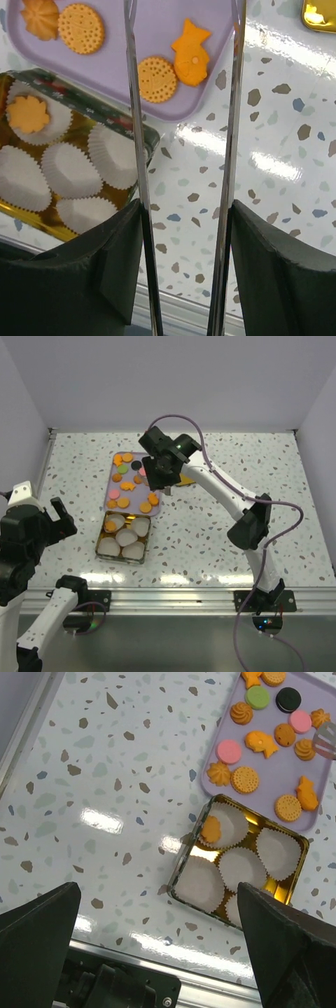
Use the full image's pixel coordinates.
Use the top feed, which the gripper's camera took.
Is the single orange flower-shaped cookie near [27, 112]'s width under 20 mm? no
Depth estimate for the single orange flower-shaped cookie near [27, 112], please. Somewhere near 310 mm.
